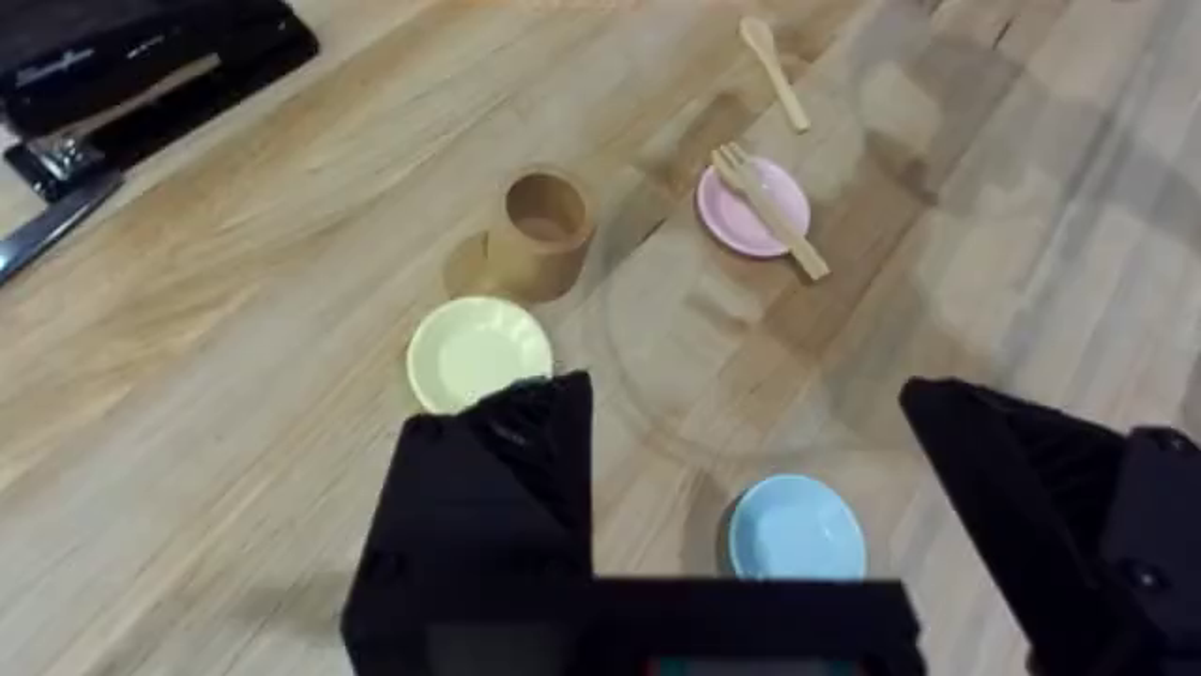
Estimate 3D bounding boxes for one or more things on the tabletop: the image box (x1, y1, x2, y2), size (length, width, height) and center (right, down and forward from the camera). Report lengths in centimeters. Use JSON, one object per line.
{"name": "wooden cup", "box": [484, 169, 595, 302], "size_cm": [6.0, 5.4, 5.8], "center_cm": [-3.5, -5.6, 39.6]}

